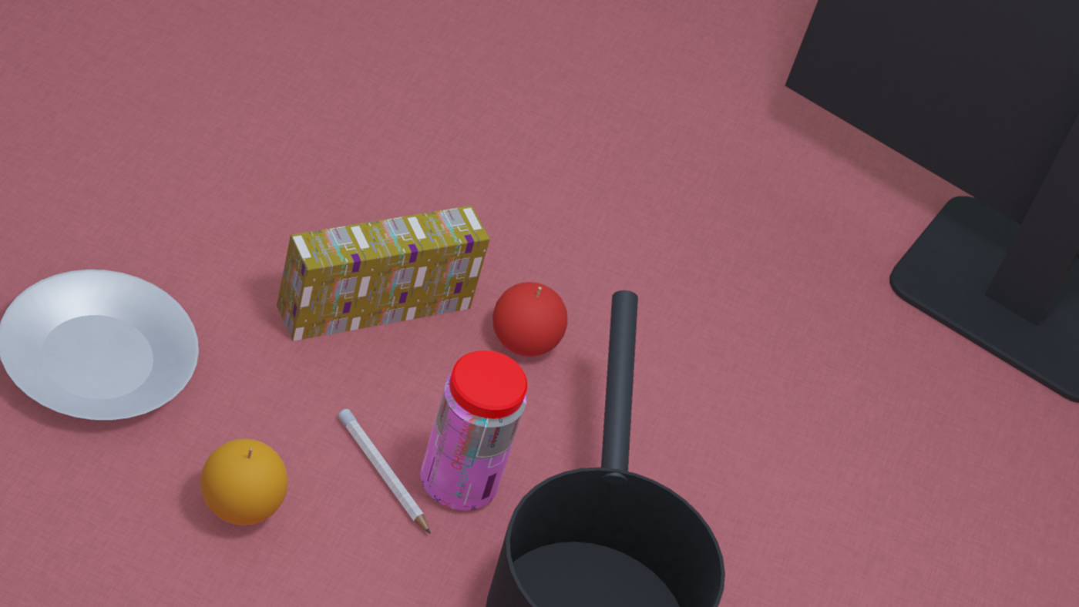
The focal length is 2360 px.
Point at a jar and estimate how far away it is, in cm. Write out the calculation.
Position in the image: (474, 430)
Edges: (435, 417), (512, 442)
Apparent size = √((512 - 435)² + (442 - 417)²) = 81 px
Real size ≈ 6.3 cm
Depth = focal length · real size / apparent size = 2360 · 6.3 / 81 = 183.6 cm
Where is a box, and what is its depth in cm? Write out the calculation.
Position in the image: (381, 272)
Edges: (279, 289), (485, 255)
Apparent size = √((485 - 279)² + (289 - 255)²) = 209 px
Real size ≈ 17.5 cm
Depth = focal length · real size / apparent size = 2360 · 17.5 / 209 = 197.6 cm
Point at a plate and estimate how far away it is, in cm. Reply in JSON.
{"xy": [98, 344], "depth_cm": 192.7}
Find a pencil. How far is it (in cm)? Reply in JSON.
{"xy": [383, 468], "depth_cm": 189.6}
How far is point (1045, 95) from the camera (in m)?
2.055
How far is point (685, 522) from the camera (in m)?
1.836
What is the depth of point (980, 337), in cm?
214.4
